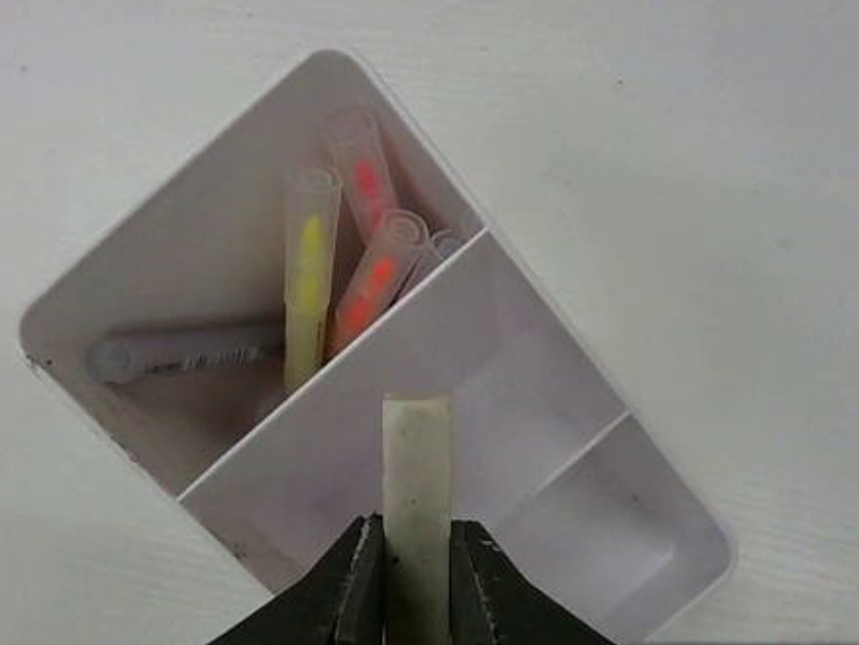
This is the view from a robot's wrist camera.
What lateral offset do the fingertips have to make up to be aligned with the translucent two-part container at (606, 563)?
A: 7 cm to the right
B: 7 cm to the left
A
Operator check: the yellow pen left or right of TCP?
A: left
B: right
A
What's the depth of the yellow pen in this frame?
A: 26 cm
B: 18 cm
B
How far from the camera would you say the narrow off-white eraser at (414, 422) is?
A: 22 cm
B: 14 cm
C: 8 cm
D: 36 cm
B
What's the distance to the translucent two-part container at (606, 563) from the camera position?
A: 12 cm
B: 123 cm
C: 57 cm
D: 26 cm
D
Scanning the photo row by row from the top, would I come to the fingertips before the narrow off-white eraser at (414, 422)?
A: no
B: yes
A
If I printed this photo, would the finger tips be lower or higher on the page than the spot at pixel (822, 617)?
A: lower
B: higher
B
